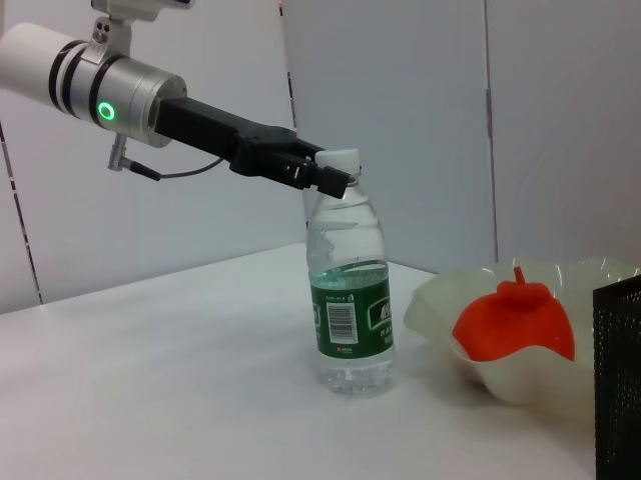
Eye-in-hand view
Compute the depth of pixel (197,51) in camera coordinates. [cm]
85.3 cm.
Work out how far pixel (576,304) is from the camera's viewpoint. [cm]
52.0 cm.
How far does pixel (60,18) lie from the point of view of this shot? [cm]
76.7 cm.
